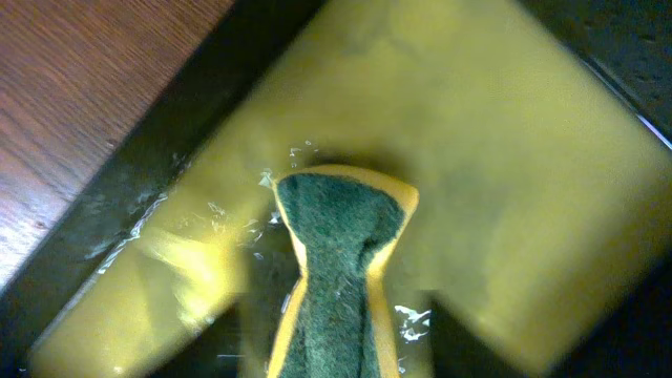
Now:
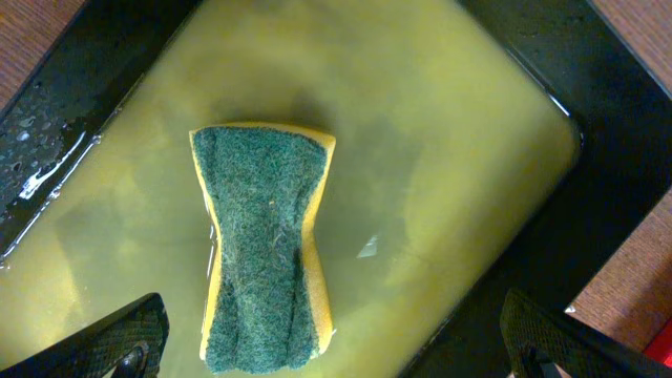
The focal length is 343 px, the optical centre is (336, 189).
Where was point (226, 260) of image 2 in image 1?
[300, 310]
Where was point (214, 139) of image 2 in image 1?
[297, 187]
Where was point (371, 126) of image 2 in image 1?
[454, 174]
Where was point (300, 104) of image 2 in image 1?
[381, 148]
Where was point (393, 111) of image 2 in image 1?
[479, 159]
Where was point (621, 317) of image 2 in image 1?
out of view
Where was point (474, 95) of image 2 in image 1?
[572, 143]
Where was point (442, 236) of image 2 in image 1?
[527, 297]
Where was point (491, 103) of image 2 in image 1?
[593, 153]
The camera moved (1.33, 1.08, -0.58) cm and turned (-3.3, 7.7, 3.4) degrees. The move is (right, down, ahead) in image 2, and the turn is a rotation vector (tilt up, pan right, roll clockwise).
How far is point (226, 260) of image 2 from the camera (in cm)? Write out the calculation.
Match in image 1: (300, 310)
Lens distortion: small
Without the rotation = (300, 310) rotated by (3.3, -7.7, -3.4) degrees = (260, 294)
Disparity in x = 260 - 226 = 34 px
Pixels from centre = 260 - 336 = -76 px
Depth = (focal length * move right - pixels from centre * move ahead) / disparity = (343 * 1.33 - (-76) * (-0.58)) / 34 = (456.19 - 44.08) / 34 = 412.11 / 34 = 12.1 cm
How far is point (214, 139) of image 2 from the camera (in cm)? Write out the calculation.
Match in image 1: (297, 187)
Lens distortion: small
Without the rotation = (297, 187) rotated by (3.3, -7.7, -3.4) degrees = (249, 171)
Disparity in x = 249 - 214 = 35 px
Pixels from centre = 249 - 336 = -87 px
Depth = (focal length * move right - pixels from centre * move ahead) / disparity = (343 * 1.33 - (-87) * (-0.58)) / 35 = (456.19 - 50.46) / 35 = 405.73 / 35 = 11.6 cm
